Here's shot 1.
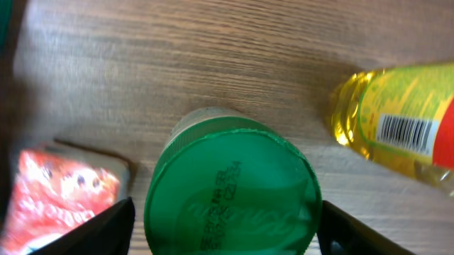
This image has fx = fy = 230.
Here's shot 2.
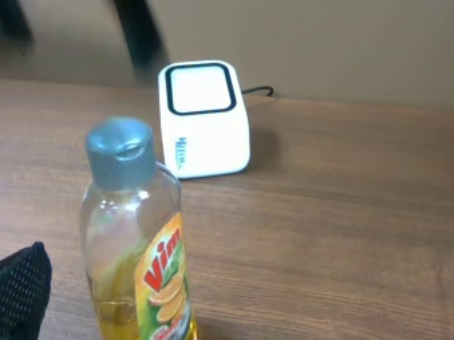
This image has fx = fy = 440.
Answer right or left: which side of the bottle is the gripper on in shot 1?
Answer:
left
